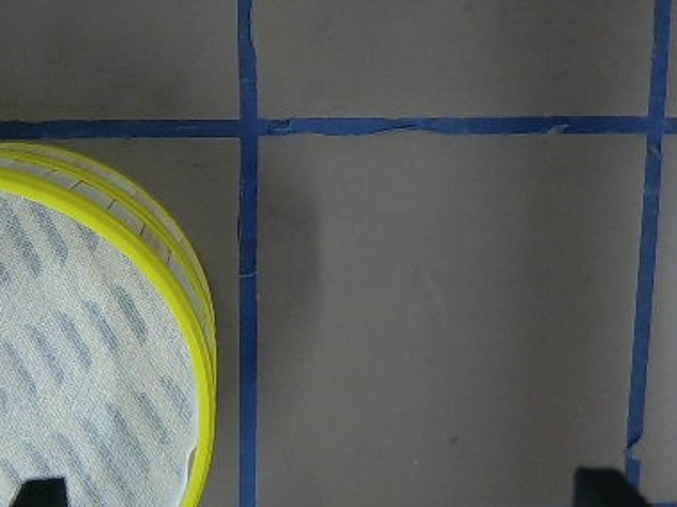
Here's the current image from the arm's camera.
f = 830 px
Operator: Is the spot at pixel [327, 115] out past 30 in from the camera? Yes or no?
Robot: no
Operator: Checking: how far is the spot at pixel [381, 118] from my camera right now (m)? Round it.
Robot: 0.47 m
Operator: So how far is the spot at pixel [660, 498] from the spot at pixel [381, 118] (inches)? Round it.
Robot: 12 in
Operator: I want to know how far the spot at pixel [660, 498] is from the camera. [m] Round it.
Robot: 0.55 m
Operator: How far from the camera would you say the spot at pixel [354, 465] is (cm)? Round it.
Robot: 51 cm
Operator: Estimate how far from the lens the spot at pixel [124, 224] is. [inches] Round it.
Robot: 13 in
